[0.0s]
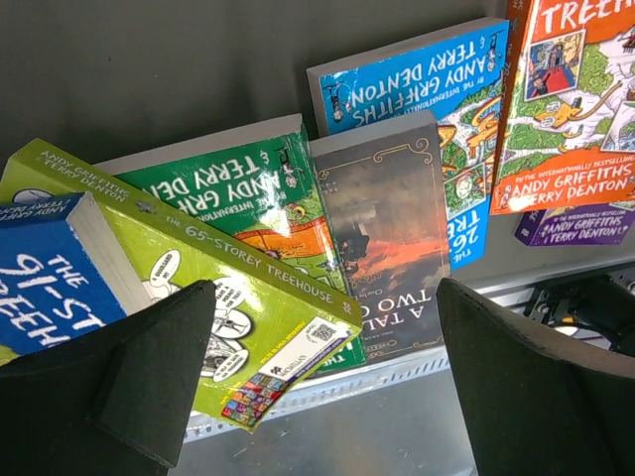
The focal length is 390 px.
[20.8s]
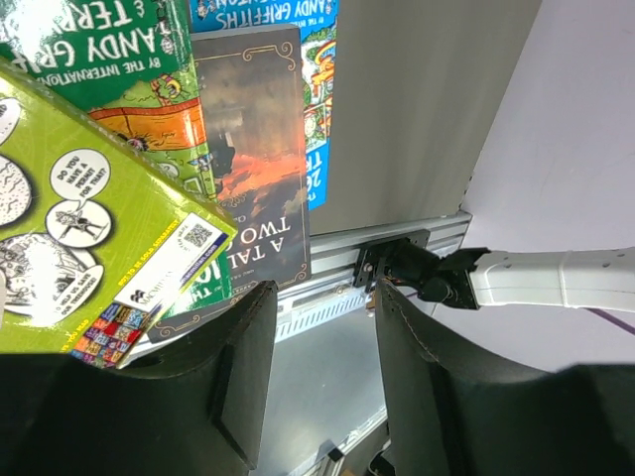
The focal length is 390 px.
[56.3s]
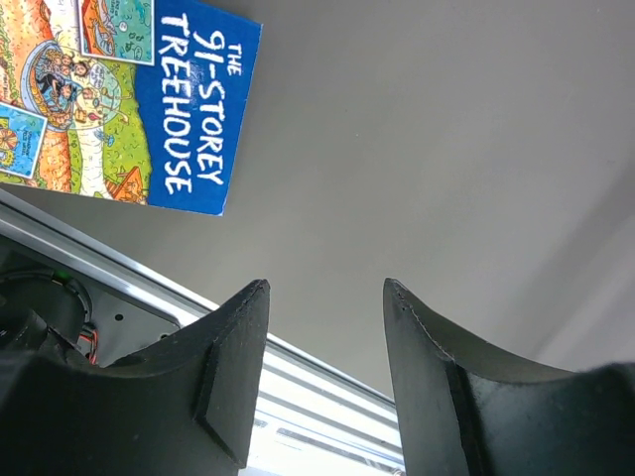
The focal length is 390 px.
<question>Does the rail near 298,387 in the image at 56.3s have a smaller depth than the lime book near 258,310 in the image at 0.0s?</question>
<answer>no</answer>
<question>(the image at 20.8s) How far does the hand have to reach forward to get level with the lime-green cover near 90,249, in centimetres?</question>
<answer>3.8 cm</answer>
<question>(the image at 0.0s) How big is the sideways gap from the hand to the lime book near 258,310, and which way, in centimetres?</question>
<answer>3.8 cm to the left</answer>
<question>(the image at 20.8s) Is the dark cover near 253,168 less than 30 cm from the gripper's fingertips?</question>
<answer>yes</answer>
